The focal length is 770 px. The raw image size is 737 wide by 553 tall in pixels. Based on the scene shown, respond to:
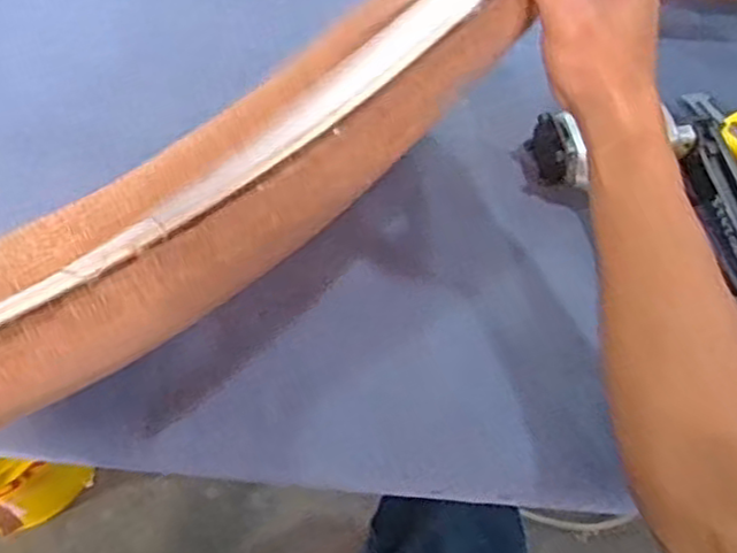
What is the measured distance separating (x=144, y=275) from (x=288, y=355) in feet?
0.678

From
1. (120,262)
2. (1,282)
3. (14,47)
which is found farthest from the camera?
(14,47)

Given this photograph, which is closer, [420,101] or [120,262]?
[120,262]

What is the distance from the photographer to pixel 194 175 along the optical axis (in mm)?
283

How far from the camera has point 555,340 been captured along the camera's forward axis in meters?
0.509

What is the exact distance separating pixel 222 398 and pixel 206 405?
1.1 cm

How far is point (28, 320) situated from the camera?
28.0cm

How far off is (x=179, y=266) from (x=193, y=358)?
0.189 m

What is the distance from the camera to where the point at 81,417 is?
467 mm

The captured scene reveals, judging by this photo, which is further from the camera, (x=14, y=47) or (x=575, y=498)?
(x=14, y=47)

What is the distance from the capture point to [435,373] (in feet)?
1.630

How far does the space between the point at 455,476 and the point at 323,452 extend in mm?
83

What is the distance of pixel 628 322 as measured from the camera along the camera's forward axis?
409 mm

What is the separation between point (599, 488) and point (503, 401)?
0.246ft

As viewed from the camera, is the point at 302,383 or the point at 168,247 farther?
the point at 302,383

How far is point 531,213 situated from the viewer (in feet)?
1.807

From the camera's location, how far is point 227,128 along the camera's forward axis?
0.290m

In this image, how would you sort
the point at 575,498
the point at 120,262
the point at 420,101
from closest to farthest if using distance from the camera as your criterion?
the point at 120,262
the point at 420,101
the point at 575,498

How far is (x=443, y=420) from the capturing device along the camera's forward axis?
49.0cm

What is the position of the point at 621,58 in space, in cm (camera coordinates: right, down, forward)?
(12.0, -10.6, 37.8)

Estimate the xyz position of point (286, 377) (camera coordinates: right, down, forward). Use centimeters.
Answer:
(-5.4, 6.4, 49.0)

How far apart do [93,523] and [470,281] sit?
2.794 ft

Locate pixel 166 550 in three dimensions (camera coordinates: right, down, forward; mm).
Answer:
(-302, 402, 1123)
